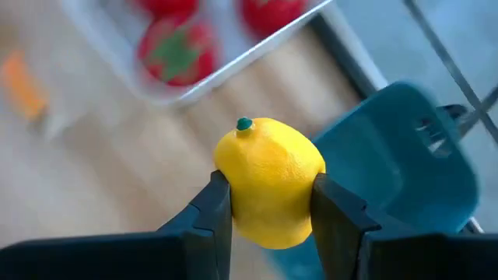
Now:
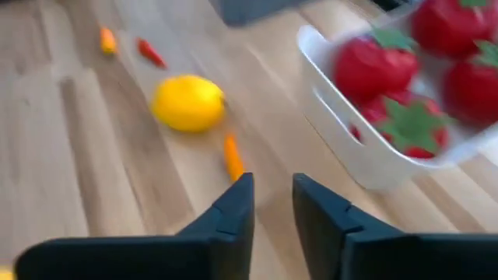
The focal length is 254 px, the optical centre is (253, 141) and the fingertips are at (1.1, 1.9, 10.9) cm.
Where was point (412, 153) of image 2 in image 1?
[174, 82]
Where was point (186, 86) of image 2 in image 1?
out of view
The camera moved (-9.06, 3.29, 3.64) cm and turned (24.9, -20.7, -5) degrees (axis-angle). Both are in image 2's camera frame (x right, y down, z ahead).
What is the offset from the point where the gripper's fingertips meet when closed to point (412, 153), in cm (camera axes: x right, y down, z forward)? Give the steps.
Same point in image 1: (174, 82)
Lens distortion: small
Without the rotation = (174, 82) rotated by (-24.9, 20.7, 5) degrees = (270, 193)
Parallax in x = 270 - 412 = -142 px
Pixels from centre = 270 - 253 = 17 px
Depth = (focal length * move right - pixels from centre * move ahead) / parallax = (254 * (-9.06) - 17 * 3.64) / (-142) = (-2301.24 - 61.88) / (-142) = -2363.12 / (-142) = 16.6 cm
Right of the camera = (x - centre x) * depth / focal length = (412 - 253) * 16.6 / 254 = 10.4 cm
Down from the camera = (y - centre y) * depth / focal length = (153 - 141) * 16.6 / 254 = 0.8 cm
Offset = (right, down, depth) - fingertips = (10.4, 0.8, 16.6) - (1.1, 1.9, 10.9) = (9.3, -1.1, 5.7) cm
Between the fingers? no
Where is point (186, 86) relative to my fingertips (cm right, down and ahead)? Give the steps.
Same point in image 1: out of view, so can't triangulate
Depth: about 22.7 cm
Right of the camera = (x - centre x) * depth / focal length = (186 - 253) * 22.7 / 254 = -6.0 cm
Down from the camera = (y - centre y) * depth / focal length = (86 - 141) * 22.7 / 254 = -4.9 cm
Offset = (right, down, depth) - fingertips = (-6.0, -4.9, 22.7) - (1.1, 1.9, 10.9) = (-7.1, -6.8, 11.8) cm
Between the fingers? no
